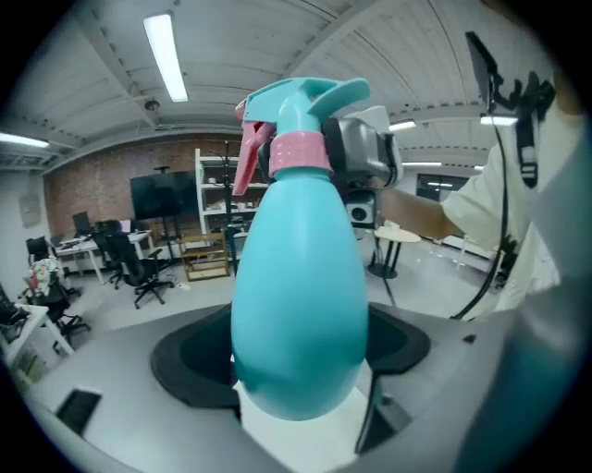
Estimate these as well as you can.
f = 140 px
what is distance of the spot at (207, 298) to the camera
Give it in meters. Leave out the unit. 1.56
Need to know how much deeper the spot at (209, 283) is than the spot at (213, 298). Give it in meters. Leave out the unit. 0.29
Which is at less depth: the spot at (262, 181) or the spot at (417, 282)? spot at (417, 282)
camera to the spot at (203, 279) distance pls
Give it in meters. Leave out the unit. 1.93
